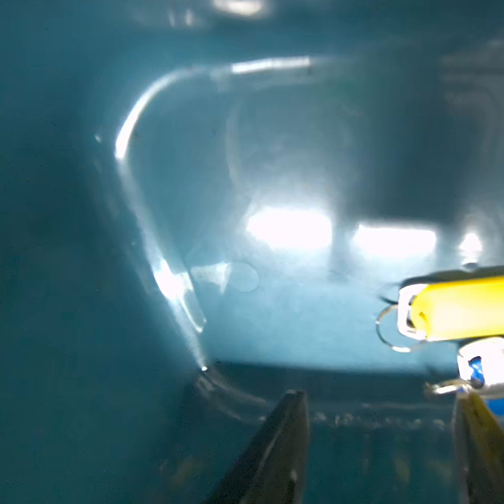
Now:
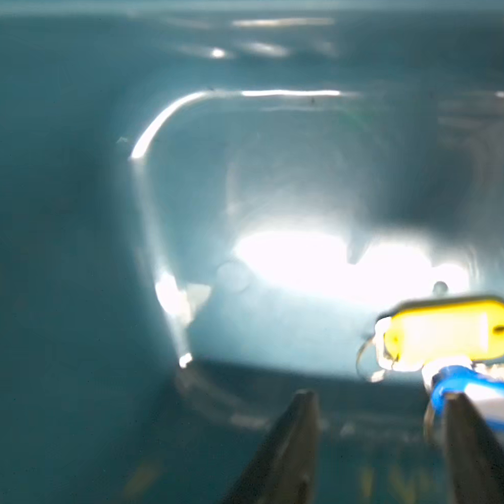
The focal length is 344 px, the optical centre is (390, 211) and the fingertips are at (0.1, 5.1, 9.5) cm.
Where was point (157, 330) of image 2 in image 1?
[168, 337]
